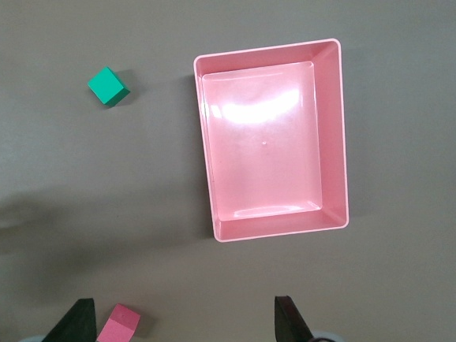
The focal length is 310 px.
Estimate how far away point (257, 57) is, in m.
0.532
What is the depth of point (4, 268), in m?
0.675
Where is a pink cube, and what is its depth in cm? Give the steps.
Pixel: (117, 334)
Edge pixels: (107, 321), (132, 335)
Span in pixels = sqrt((132 - 107)**2 + (335 - 321)**2) = 29 px
Actual span ~ 5.9 cm
Depth = focal length * actual span / span in pixels = 310 * 5.9 / 29 = 63.1 cm
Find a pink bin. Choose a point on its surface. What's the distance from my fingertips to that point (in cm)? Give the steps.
Where the fingertips would meet: pixel (185, 301), depth ~ 16.4 cm
Pink bin: pixel (270, 102), depth ~ 60.3 cm
Forward = object depth - fingertip depth = 60.3 - 16.4 = 43.9 cm
Right of the fingertips ~ 14.0 cm
Down from the fingertips ~ -23.5 cm
Straight-line distance = sqrt(forward**2 + right**2 + down**2) = sqrt(43.9**2 + 14.0**2 + (-23.5)**2) = 51.7 cm
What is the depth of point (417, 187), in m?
0.628
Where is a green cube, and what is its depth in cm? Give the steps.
Pixel: (106, 84)
Edge pixels: (97, 75), (119, 100)
Span in pixels = sqrt((119 - 97)**2 + (100 - 75)**2) = 33 px
Actual span ~ 5.8 cm
Depth = focal length * actual span / span in pixels = 310 * 5.8 / 33 = 54.5 cm
